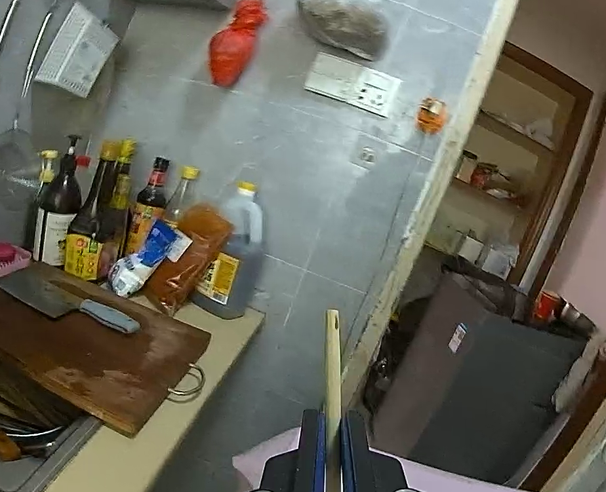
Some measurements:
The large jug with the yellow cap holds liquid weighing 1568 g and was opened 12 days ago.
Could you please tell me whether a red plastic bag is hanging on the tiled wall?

Yes, one is hanging there.

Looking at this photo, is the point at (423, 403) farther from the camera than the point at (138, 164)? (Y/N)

Y

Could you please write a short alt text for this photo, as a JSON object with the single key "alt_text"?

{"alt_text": "A tilted view of a kitchen counter with a cutting board and assorted bottles against a grey tiled wall, beside a doorway."}

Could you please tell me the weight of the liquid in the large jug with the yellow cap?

1568 g

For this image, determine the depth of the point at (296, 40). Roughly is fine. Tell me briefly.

74 centimetres from the camera.

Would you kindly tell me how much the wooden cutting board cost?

Sorry, the photo can't show its price.

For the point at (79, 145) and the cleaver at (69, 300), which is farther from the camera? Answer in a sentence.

The point at (79, 145) sits farther back.

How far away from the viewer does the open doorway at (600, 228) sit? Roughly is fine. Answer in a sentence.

The depth is 139 centimetres.

